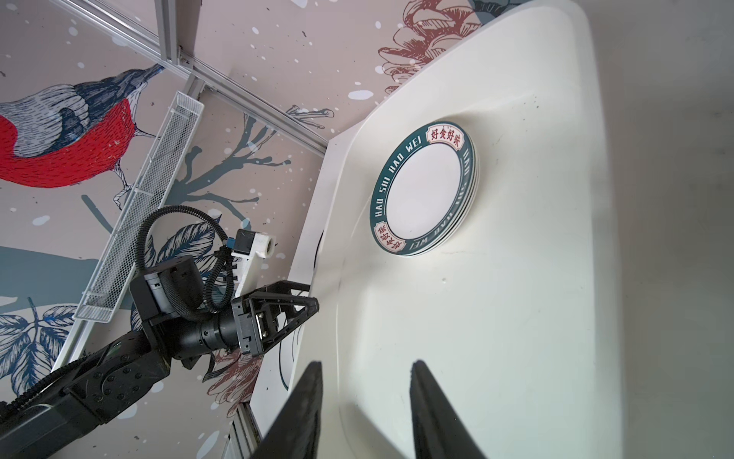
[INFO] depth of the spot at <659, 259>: 17.7 cm.
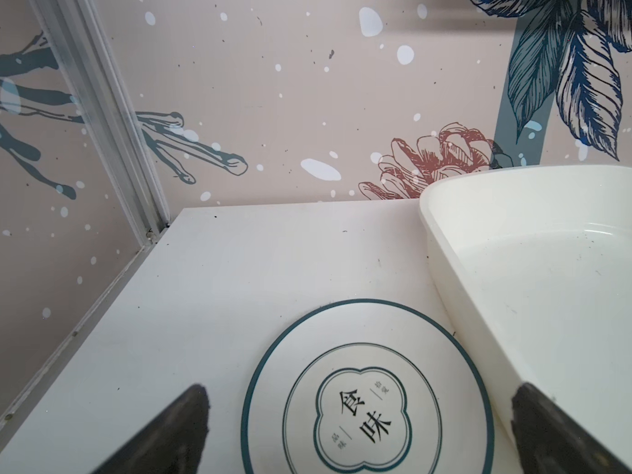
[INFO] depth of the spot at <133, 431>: 25.5 cm.
